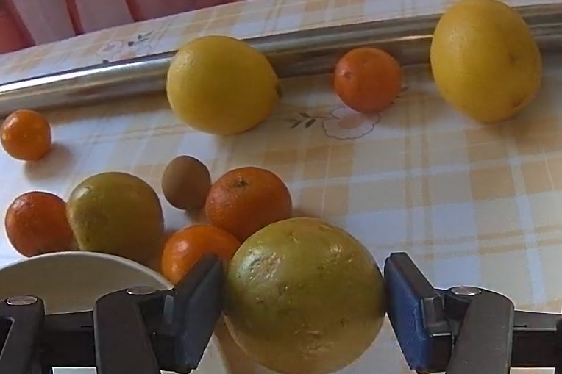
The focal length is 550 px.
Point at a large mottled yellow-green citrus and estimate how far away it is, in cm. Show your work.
Location: (304, 295)
Endpoints: (225, 297), (385, 297)
Apparent size = 385 − 225 = 160 px
True size ≈ 3.8 cm
Distance from the camera = focal length × true size ÷ apparent size = 550 × 3.8 ÷ 160 = 13.1 cm
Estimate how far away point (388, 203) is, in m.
0.244
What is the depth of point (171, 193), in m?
0.267
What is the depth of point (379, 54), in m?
0.286
